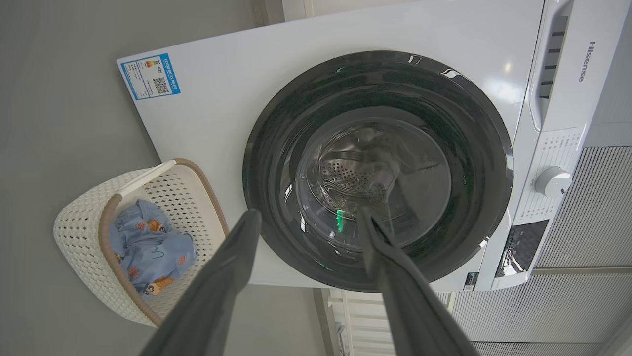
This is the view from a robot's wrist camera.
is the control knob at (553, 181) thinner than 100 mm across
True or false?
True

